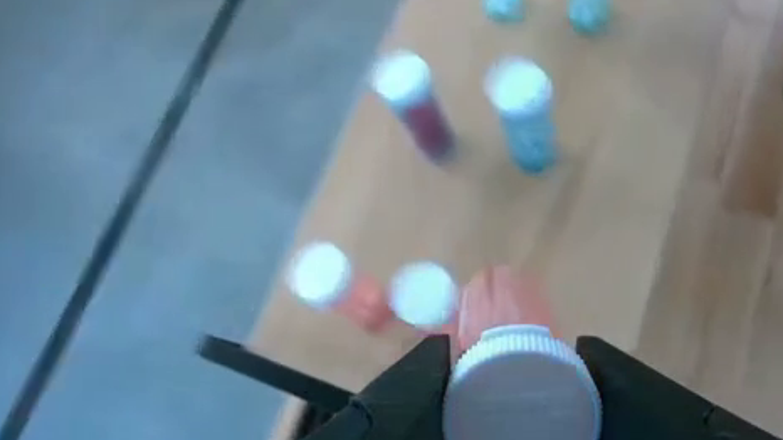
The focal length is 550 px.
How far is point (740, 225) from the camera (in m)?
0.399
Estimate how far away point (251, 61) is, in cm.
168.7
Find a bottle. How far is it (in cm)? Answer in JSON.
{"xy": [514, 84], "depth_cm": 23.7}
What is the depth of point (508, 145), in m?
0.297
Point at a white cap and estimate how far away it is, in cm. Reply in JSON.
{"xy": [422, 282], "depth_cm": 21.9}
